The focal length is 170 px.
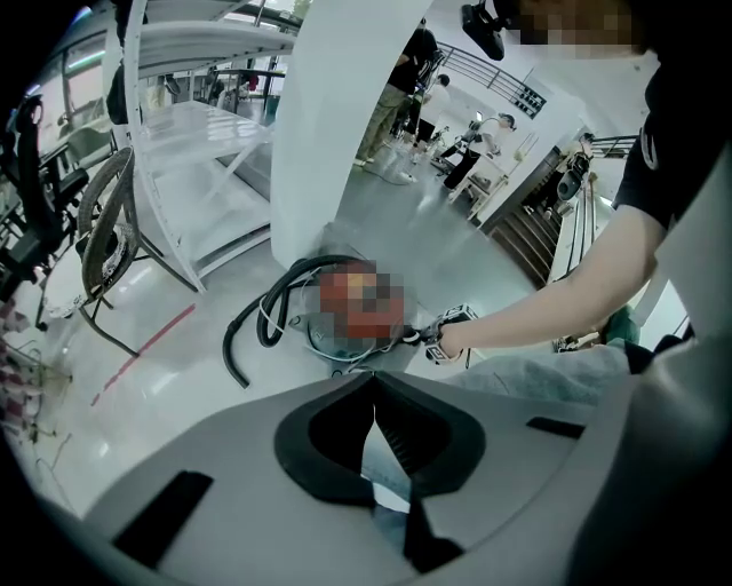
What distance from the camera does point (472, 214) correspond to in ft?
6.391

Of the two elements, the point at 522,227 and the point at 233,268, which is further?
the point at 522,227

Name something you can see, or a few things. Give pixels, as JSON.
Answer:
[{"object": "white column", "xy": [343, 115]}]

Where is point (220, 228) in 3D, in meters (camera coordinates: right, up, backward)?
(-0.778, 0.317, -0.706)

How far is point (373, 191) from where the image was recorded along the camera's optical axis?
51.51 inches

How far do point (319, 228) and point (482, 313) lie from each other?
3.757ft

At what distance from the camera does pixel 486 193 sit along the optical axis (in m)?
1.632

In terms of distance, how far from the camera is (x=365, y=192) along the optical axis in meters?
1.240

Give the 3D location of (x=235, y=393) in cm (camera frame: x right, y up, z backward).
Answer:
(-55.0, -42.6, -53.6)

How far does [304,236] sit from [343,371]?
64.1 centimetres

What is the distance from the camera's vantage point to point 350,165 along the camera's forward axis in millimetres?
643

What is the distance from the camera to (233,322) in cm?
64.6

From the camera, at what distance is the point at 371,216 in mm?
1068

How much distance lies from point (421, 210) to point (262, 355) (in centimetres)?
162.1

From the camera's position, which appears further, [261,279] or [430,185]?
[430,185]

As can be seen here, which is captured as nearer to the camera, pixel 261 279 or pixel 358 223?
pixel 261 279

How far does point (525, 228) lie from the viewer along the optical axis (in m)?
1.977

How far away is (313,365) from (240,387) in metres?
0.328
